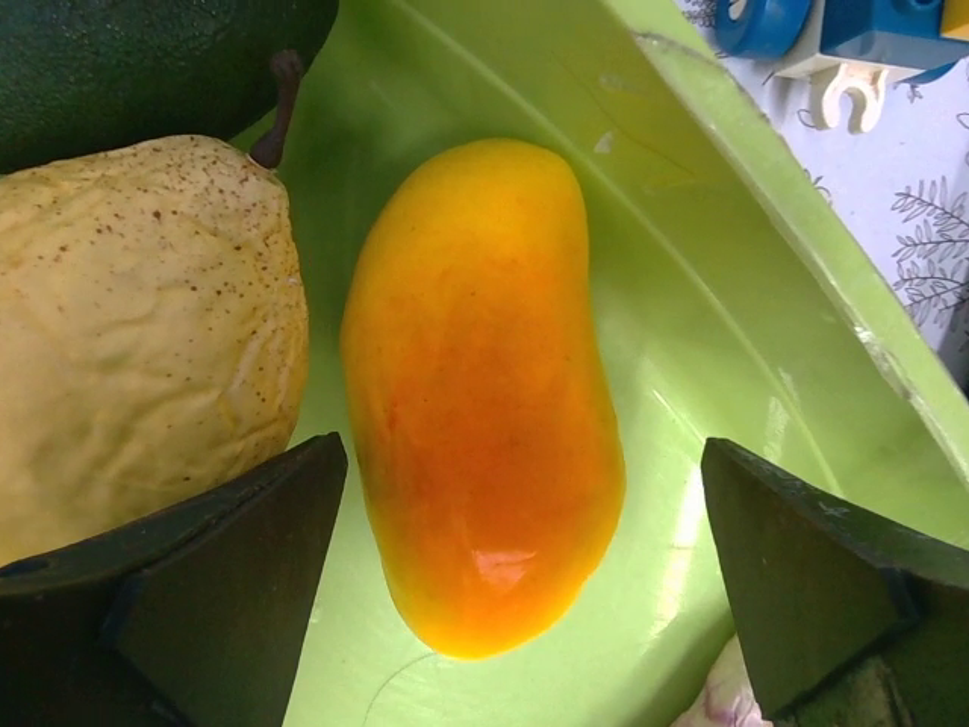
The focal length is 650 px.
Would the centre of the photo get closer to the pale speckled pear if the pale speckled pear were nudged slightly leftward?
No

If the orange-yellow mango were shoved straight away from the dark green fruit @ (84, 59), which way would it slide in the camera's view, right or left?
Right

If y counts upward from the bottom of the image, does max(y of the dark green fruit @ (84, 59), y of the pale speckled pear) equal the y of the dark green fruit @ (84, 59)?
Yes

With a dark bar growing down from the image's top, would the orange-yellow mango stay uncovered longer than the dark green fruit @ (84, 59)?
Yes

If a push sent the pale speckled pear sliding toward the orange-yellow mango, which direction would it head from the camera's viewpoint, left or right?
Right

